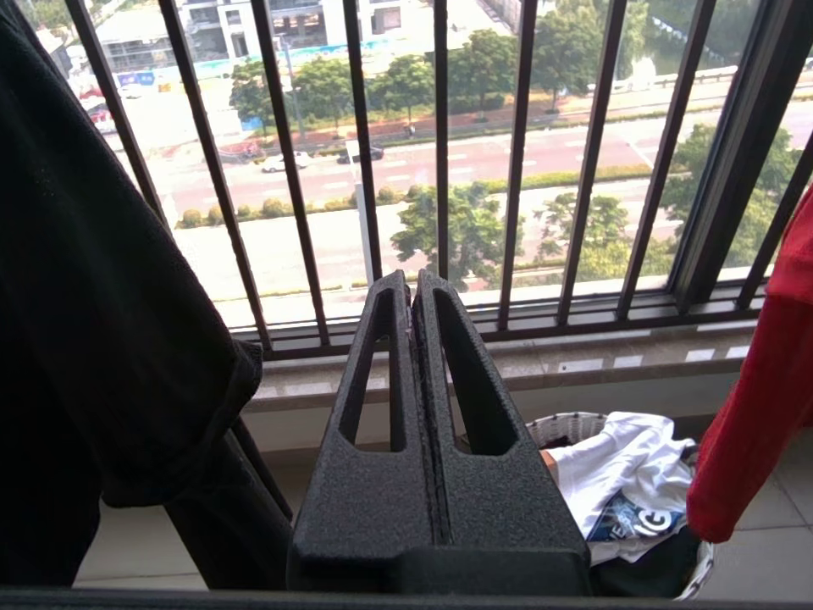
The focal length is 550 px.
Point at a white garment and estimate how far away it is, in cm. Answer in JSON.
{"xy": [622, 471], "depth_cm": 91.2}
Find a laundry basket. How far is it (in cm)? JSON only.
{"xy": [566, 426], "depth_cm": 103.0}
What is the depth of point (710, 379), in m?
1.19
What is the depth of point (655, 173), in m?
1.00
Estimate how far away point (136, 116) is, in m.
0.94
